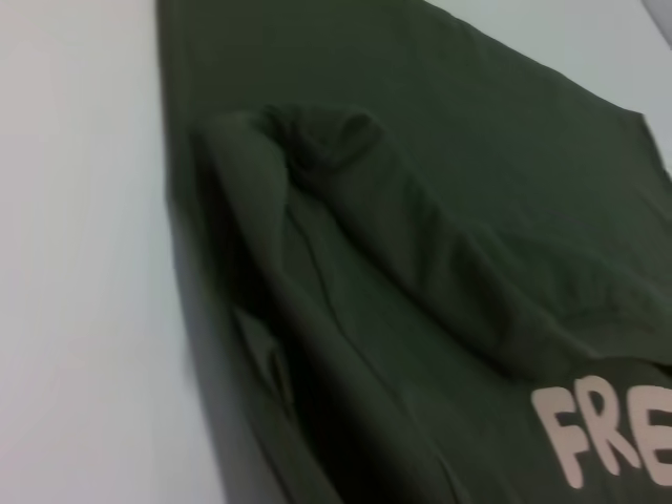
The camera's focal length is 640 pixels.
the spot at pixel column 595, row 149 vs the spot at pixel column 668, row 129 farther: The spot at pixel column 668, row 129.
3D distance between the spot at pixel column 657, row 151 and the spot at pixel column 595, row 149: 13.6 cm.
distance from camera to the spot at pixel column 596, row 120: 58.5 cm.
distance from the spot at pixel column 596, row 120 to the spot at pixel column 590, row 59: 13.2 cm.
